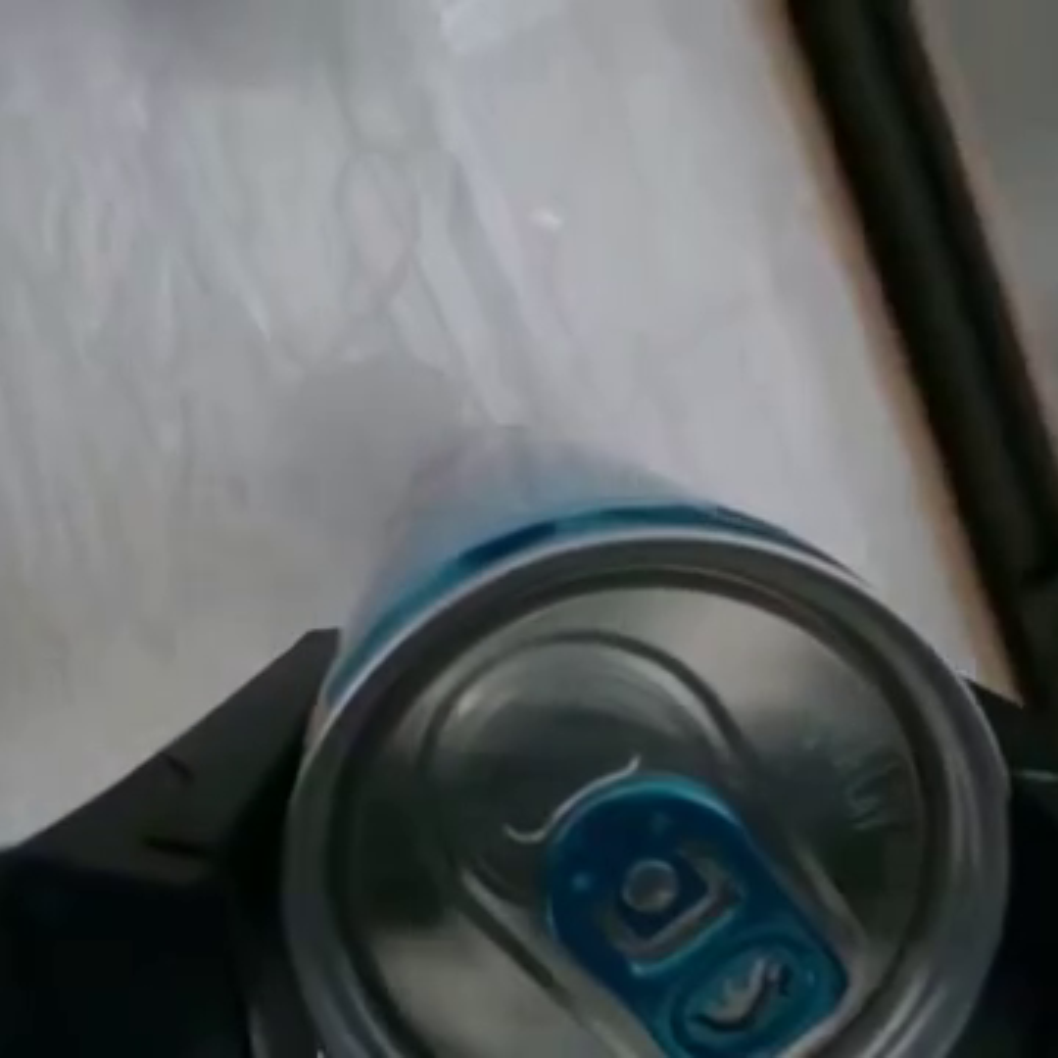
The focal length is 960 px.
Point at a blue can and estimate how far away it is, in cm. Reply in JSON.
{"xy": [650, 794], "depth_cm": 7.5}
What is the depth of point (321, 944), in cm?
7.4
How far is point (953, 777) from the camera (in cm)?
8.0
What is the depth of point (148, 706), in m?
0.225
